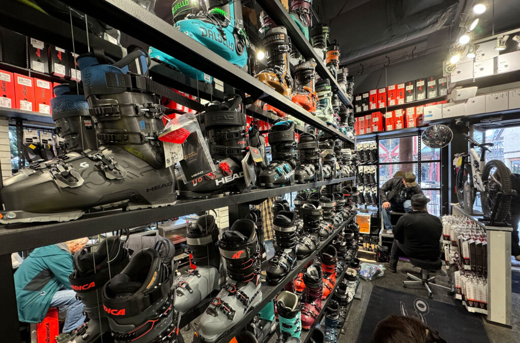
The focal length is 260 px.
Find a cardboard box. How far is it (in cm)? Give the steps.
Location: (24, 92)
Edge pixels: (21, 75), (27, 110)
Span in the image = √((27 − 21)² + (110 − 75)²) = 36 px
Physical span ≈ 19.7 cm
Depth = focal length × physical span ÷ span in the image = 260 × 19.7 ÷ 36 = 142.3 cm
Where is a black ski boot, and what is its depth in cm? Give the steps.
Location: (201, 262)
Edge pixels: (187, 311), (209, 214)
Span in the image = √((209 − 187)² + (311 − 214)²) = 99 px
Physical span ≈ 38.3 cm
Depth = focal length × physical span ÷ span in the image = 260 × 38.3 ÷ 99 = 100.6 cm
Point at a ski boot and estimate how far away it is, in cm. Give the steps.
Location: (221, 151)
Edge pixels: (210, 196), (236, 95)
Span in the image = √((236 − 210)² + (196 − 95)²) = 104 px
Physical span ≈ 35.9 cm
Depth = focal length × physical span ÷ span in the image = 260 × 35.9 ÷ 104 = 89.8 cm
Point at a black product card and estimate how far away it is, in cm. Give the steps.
Location: (194, 158)
Edge pixels: (191, 133), (196, 178)
Span in the image = √((196 − 191)² + (178 − 133)²) = 45 px
Physical span ≈ 13.6 cm
Depth = focal length × physical span ÷ span in the image = 260 × 13.6 ÷ 45 = 78.6 cm
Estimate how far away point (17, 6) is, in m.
0.567
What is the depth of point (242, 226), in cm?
101.0
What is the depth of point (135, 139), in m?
0.634
